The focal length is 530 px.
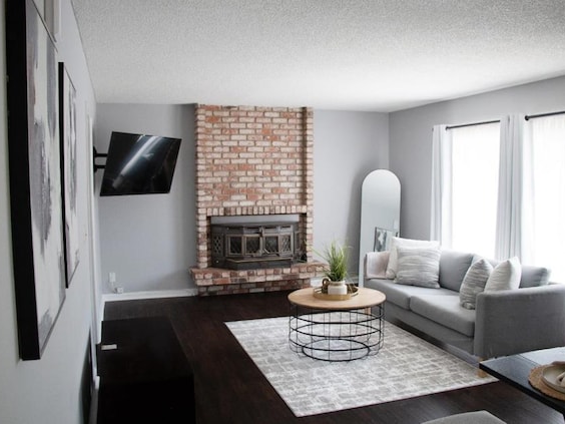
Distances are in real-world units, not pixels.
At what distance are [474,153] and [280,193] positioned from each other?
98.1 inches

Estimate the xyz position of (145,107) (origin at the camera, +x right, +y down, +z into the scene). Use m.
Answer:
(-1.68, -1.28, 6.57)

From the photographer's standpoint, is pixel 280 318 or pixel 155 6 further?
pixel 280 318

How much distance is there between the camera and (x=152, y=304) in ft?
20.9

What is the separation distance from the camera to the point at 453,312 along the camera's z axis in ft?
14.2

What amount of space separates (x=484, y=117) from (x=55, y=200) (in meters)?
5.11

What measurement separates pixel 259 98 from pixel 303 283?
8.27 feet

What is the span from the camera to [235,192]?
6869 mm

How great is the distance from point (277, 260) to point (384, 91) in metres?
2.47

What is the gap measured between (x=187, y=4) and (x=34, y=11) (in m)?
1.61

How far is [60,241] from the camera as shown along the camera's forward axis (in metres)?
1.74

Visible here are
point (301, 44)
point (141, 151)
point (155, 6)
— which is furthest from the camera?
point (141, 151)

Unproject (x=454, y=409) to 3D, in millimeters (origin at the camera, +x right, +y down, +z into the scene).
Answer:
(1108, 1273, 3411)

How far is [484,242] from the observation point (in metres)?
5.78

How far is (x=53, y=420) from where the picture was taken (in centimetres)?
148

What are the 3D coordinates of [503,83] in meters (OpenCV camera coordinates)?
(2.15, -1.25, 5.14)

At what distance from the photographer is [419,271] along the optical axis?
17.5ft

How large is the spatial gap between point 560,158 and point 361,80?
6.38 feet

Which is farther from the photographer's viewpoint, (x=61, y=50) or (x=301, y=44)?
(x=301, y=44)

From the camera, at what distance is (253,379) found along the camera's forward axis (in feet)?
13.1

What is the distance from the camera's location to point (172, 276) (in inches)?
269

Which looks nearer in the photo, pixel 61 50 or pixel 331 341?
pixel 61 50

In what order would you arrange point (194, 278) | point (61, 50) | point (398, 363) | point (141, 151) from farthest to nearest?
point (194, 278) → point (141, 151) → point (398, 363) → point (61, 50)
